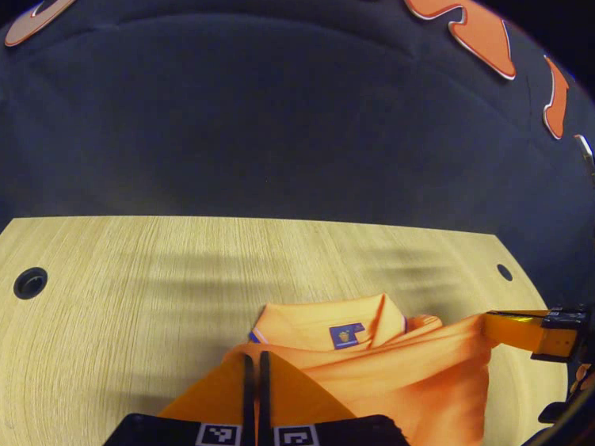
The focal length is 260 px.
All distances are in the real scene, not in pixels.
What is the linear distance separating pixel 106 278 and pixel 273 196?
0.25 metres

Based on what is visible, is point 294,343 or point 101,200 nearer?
point 294,343

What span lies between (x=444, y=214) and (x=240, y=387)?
0.50m

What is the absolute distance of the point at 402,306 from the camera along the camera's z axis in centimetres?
31.0

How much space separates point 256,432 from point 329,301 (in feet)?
0.81

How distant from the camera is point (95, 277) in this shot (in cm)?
22.4

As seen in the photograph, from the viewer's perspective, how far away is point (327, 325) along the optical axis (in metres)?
0.25

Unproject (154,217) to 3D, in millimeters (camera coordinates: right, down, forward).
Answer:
(-204, -14, 326)

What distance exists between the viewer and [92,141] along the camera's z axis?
0.717 ft

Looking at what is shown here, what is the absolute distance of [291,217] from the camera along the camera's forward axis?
15.21 inches

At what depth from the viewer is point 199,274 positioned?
281 mm

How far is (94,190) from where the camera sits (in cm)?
26.4

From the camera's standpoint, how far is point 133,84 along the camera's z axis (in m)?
0.19

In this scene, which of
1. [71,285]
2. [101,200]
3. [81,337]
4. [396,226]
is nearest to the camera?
[81,337]

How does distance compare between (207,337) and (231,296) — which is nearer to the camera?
(207,337)

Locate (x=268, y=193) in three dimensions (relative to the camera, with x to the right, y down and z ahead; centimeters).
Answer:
(-3.9, -4.6, 34.5)

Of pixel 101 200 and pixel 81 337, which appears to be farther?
pixel 101 200

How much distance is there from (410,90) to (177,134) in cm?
28.6

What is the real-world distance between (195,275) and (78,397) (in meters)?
0.21

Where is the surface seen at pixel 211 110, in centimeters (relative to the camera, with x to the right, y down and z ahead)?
(-8.7, -14.4, 24.4)

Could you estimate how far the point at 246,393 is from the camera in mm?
84

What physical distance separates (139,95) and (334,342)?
36.9cm

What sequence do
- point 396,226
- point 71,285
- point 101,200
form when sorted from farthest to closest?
point 396,226 > point 101,200 > point 71,285
